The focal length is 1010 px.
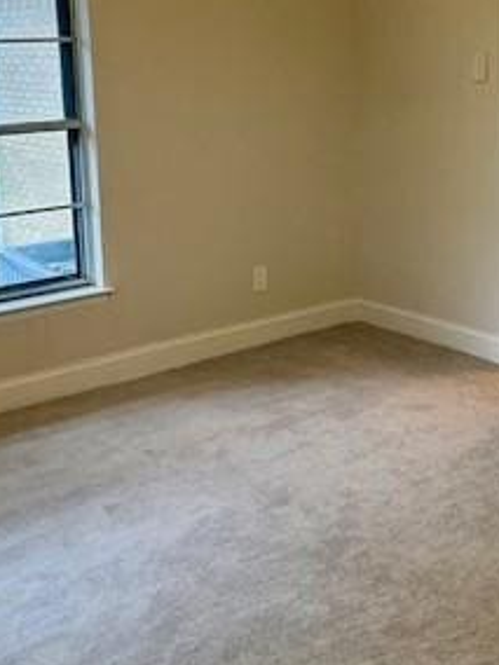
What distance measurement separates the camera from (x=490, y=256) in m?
4.64

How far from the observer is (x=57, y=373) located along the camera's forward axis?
452 cm

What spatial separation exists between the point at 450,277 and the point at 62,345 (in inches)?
73.2

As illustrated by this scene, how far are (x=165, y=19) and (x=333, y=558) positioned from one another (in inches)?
99.5

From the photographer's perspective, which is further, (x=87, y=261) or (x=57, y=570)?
(x=87, y=261)

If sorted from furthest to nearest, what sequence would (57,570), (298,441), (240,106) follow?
(240,106) > (298,441) > (57,570)

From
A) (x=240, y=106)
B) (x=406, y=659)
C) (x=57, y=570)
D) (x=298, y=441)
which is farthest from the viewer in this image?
(x=240, y=106)

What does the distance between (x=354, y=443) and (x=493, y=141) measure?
1548mm

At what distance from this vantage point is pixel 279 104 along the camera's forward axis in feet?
16.1

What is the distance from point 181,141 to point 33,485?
68.7 inches

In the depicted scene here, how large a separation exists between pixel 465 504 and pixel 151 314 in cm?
189

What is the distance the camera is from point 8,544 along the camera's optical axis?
332cm

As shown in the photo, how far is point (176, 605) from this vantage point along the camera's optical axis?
9.66 feet

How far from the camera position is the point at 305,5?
4845 mm

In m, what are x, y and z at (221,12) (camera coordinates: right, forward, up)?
(-0.14, 4.60, 1.50)

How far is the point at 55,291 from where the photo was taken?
454cm

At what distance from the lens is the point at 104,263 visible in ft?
15.0

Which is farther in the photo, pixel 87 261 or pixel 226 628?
pixel 87 261

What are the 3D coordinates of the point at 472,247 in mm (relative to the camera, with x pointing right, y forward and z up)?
(1052, 4730, 405)

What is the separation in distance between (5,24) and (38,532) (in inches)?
82.9

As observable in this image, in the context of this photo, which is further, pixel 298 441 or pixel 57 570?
pixel 298 441

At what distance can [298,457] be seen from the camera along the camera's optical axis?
3830 mm

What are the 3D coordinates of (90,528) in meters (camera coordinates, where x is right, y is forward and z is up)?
(-0.51, 3.39, -0.61)
